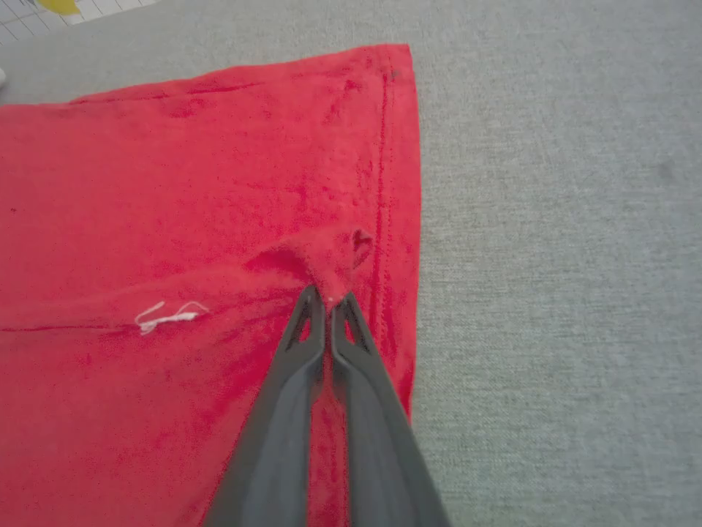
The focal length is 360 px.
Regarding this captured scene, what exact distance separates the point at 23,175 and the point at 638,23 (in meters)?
0.35

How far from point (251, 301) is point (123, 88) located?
17.2 centimetres

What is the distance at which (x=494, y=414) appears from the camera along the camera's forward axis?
126 millimetres

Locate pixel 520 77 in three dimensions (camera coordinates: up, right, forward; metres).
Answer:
(0.091, 0.083, 0.185)

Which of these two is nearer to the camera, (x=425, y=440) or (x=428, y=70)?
(x=425, y=440)

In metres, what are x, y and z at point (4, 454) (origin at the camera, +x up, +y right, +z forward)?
(-0.076, -0.137, 0.125)

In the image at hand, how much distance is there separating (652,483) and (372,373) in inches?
4.24

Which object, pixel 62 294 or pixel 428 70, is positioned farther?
pixel 428 70

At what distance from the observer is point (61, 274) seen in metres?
0.15

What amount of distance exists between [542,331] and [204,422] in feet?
0.41

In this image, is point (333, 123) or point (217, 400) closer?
point (217, 400)

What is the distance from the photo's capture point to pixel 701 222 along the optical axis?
0.480 ft

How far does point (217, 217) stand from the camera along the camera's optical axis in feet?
0.52

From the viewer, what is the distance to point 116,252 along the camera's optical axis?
0.516 ft

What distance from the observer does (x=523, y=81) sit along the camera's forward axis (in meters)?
0.18

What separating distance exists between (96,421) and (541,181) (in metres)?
0.20

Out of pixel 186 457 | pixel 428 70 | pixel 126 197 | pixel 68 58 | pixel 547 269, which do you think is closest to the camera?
pixel 186 457

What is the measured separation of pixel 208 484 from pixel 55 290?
0.11 m

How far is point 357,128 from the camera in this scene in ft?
0.56

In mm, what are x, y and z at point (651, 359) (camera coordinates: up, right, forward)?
(-32, 101, 129)

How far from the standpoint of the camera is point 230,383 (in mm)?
130

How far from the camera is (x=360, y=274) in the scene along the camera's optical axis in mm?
139

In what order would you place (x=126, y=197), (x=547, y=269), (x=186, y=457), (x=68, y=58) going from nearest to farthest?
(x=186, y=457) → (x=547, y=269) → (x=126, y=197) → (x=68, y=58)
